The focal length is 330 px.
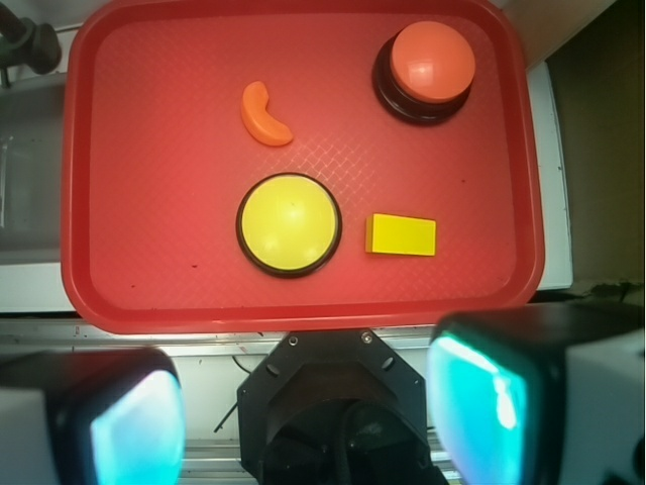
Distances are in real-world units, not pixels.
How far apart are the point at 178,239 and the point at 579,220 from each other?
1.189 feet

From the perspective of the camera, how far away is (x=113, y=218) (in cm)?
28.7

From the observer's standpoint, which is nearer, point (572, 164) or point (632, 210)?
point (632, 210)

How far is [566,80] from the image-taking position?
0.946 ft

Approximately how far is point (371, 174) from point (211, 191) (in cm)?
14.2

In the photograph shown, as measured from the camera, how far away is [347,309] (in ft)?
0.921

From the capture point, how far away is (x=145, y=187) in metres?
0.290

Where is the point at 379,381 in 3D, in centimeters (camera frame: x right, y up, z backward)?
(5.6, -10.3, -25.3)

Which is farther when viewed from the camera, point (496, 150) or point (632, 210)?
point (496, 150)

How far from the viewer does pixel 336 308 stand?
283 millimetres

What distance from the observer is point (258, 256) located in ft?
0.866

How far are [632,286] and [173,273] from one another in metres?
0.372

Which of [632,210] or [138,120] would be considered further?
[138,120]

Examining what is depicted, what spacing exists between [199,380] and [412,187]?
0.252m

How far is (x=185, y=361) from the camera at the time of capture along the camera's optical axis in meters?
0.284

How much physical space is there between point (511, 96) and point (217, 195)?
0.287m

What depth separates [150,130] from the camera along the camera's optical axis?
0.293m

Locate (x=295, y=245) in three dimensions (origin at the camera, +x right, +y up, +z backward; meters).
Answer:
(-0.009, 0.002, -0.260)

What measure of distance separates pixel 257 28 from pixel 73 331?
323 mm

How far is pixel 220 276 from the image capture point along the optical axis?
0.941 feet

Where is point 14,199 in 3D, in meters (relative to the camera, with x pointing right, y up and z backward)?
(-0.272, 0.045, -0.288)
